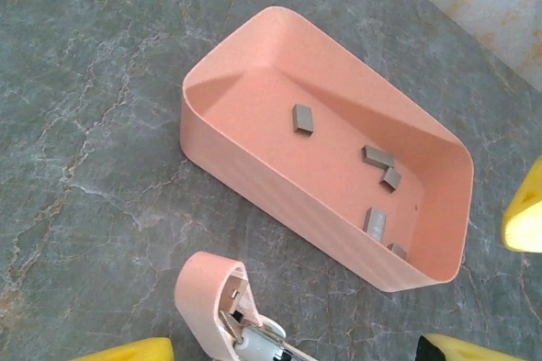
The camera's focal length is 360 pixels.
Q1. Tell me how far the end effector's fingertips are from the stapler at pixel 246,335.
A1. 6.9 cm away.

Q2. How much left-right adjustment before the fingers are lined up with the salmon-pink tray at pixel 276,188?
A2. Roughly 1.0 cm to the left for the salmon-pink tray at pixel 276,188.

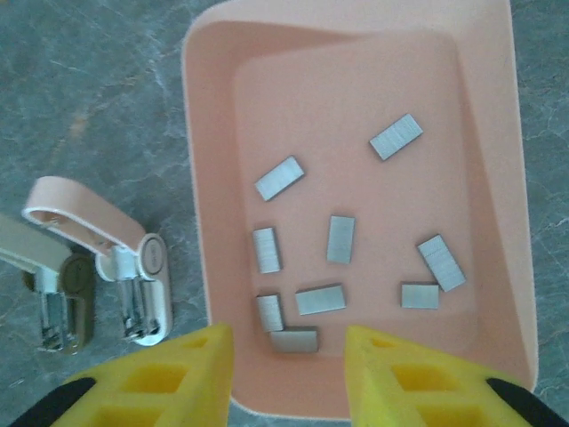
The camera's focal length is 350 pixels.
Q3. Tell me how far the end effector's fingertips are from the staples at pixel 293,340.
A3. 9.9 cm away.

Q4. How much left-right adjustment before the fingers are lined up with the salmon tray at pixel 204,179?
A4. Roughly 3.8 cm to the left for the salmon tray at pixel 204,179.

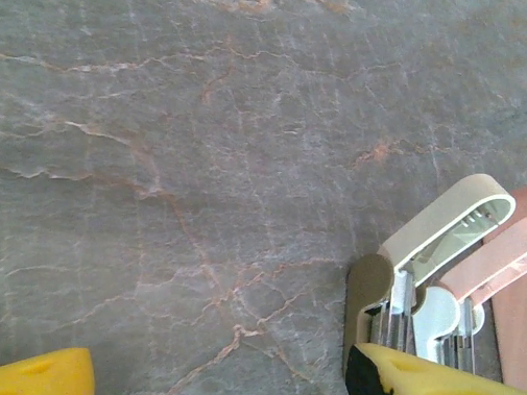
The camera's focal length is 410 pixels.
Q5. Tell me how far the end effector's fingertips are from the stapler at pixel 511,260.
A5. 17.2 cm away.

